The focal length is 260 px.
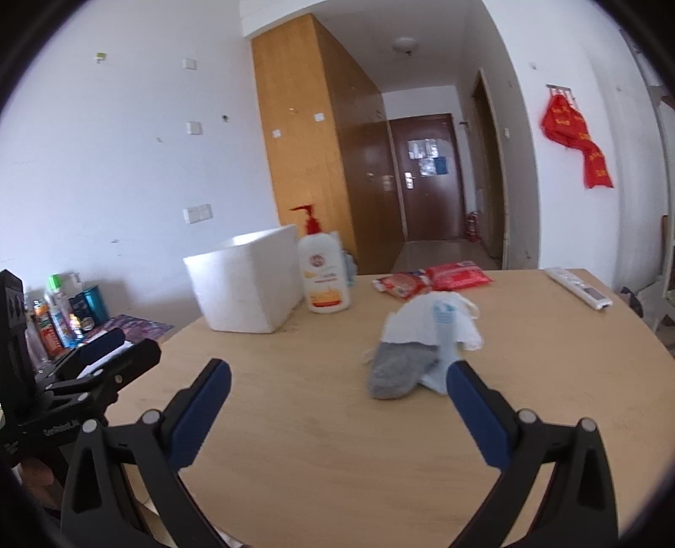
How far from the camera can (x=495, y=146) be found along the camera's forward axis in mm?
2118

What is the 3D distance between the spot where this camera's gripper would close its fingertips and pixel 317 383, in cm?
18.6

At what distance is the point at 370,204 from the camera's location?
7.155ft

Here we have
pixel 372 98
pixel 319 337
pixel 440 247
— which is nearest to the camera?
pixel 319 337

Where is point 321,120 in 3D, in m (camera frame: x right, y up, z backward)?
(-0.116, 1.139, -1.496)

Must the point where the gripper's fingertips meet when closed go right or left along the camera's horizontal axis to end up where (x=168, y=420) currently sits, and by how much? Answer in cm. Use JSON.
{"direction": "left", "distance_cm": 5.6}

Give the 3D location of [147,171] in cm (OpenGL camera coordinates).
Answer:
(-90.8, 55.0, -88.8)

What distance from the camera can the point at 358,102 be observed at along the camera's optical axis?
202.0 centimetres

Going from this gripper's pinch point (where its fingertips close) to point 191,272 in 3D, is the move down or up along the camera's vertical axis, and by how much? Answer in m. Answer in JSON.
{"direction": "up", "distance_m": 0.064}

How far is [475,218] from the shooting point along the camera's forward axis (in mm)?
3364

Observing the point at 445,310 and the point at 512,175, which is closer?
the point at 445,310

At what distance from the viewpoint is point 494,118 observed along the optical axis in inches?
61.78

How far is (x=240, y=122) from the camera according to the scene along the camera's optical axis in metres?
1.439

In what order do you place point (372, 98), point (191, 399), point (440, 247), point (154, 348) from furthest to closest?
point (440, 247) > point (372, 98) > point (154, 348) > point (191, 399)

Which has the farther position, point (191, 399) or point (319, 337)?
point (319, 337)

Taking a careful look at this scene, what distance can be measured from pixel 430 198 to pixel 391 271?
65.31 inches

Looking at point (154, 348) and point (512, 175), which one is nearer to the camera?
point (154, 348)

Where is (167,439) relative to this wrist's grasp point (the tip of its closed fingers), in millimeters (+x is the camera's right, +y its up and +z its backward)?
(-53, -10, 74)

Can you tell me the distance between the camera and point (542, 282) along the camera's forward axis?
406mm

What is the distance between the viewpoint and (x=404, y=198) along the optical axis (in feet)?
12.491

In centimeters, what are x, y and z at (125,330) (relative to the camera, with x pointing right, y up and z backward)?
(-61.7, -12.5, -55.4)

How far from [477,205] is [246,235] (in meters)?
3.703

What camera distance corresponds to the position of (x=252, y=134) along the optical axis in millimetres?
1562

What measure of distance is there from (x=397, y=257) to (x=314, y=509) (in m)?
3.247

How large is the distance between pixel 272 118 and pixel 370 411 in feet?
6.569

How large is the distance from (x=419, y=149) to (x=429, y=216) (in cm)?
107.5

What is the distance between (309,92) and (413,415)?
193.6 centimetres
